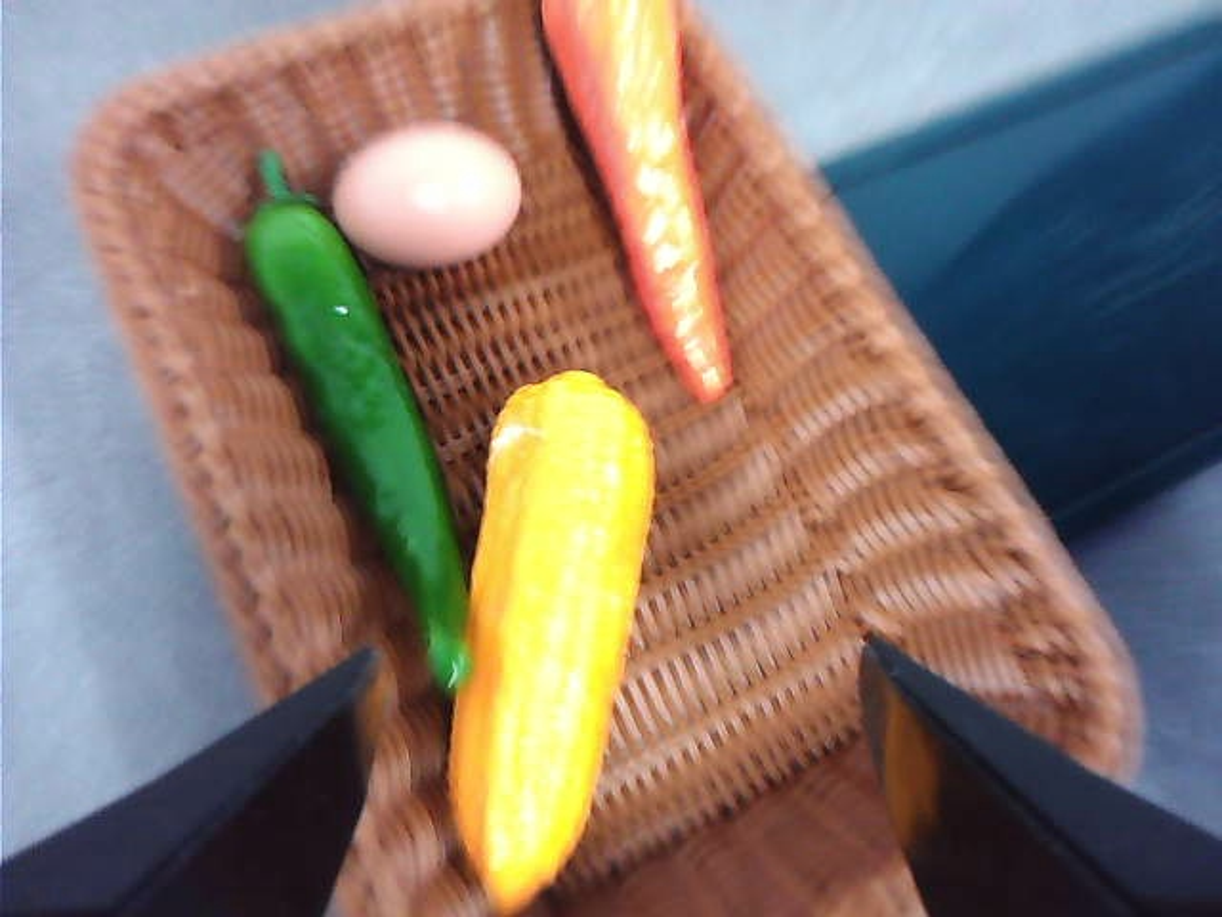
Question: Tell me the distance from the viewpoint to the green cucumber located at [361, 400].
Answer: 25.7 cm

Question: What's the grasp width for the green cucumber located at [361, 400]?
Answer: 3.0 cm

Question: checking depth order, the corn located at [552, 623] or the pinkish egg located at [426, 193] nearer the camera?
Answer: the corn

